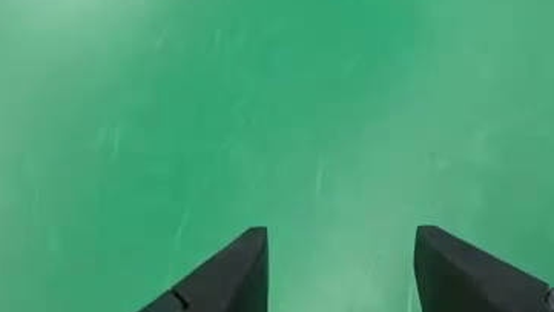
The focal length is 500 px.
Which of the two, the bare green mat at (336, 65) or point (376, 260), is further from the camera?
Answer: The bare green mat at (336, 65), I'd say.
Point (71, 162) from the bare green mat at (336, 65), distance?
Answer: Close to 15.4 cm.
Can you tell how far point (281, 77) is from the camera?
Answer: About 25.8 cm from the camera.
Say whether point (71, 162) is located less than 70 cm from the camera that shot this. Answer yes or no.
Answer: yes
